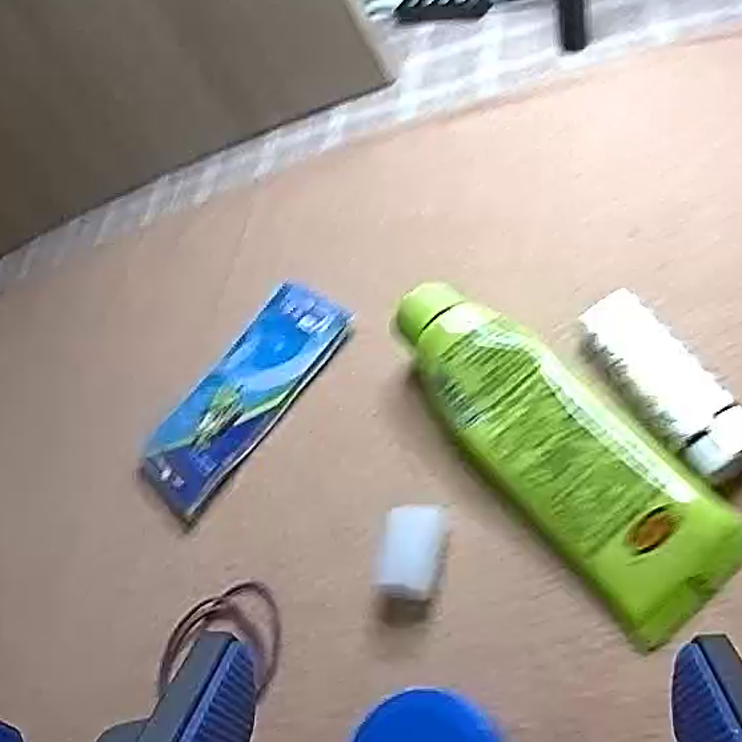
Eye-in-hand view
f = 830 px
Between the white-and-silver tube @ (673, 385) and the green tube @ (564, 452), which one is actually smaller? -> white-and-silver tube
To bring the small white cap @ (413, 548) to the green tube @ (564, 452), should the robot move it toward the left or the right side of the image? -> right
Moving the blue packet horizontally to reach the small white cap @ (413, 548): right or left? -> right
The small white cap @ (413, 548) is the target. Which way does the white-and-silver tube @ (673, 385) have to move in the image to reach it, right or left? -> left
